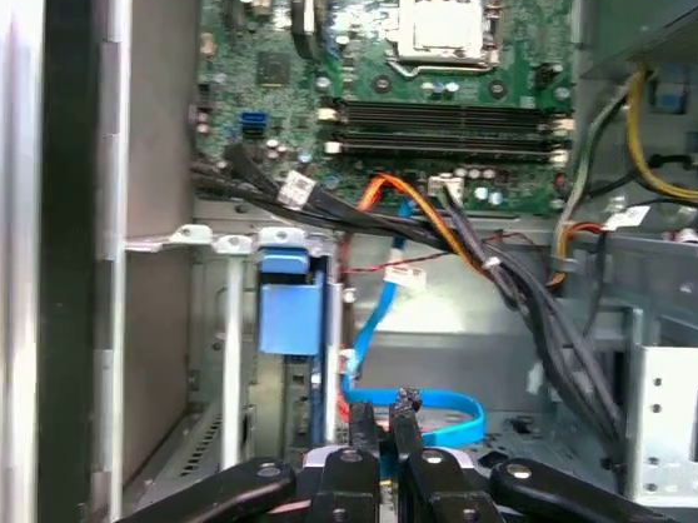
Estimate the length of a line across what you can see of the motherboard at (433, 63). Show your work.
Actual size ≈ 24.1 cm
Endpoints: (201, 52), (571, 70)
Size in the image = √((571 - 201)² + (70 - 52)²) = 370 px
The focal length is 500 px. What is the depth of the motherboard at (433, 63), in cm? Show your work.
Distance = focal length · actual size / size in the image = 500 · 24.1 / 370 = 32.6 cm
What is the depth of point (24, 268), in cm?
34.4
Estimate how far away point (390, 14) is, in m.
0.320
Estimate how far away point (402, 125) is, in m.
0.316
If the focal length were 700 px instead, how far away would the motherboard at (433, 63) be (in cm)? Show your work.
Distance = focal length · actual size / size in the image = 700 · 24.1 / 370 = 45.6 cm
